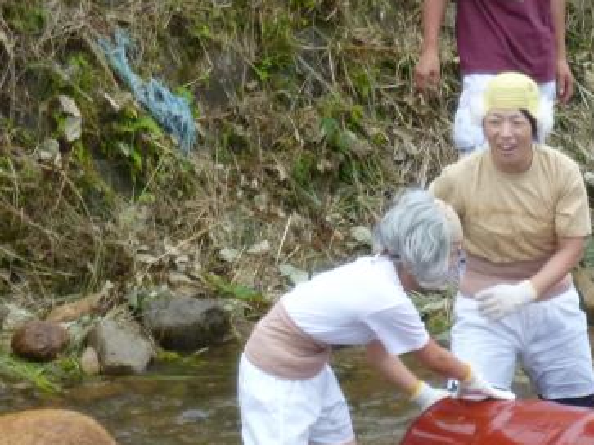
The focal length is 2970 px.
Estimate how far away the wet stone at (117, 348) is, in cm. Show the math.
Edge pixels: (89, 345), (153, 345)
Actual size ≈ 28.5 cm
Apparent size = 153 − 89 = 64 px
Depth = focal length × actual size ÷ apparent size = 2970 × 28.5 ÷ 64 = 1322.6 cm
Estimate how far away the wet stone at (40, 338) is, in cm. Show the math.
Edge pixels: (10, 340), (70, 340)
Actual size ≈ 26.1 cm
Apparent size = 70 − 10 = 60 px
Depth = focal length × actual size ÷ apparent size = 2970 × 26.1 ÷ 60 = 1292.0 cm
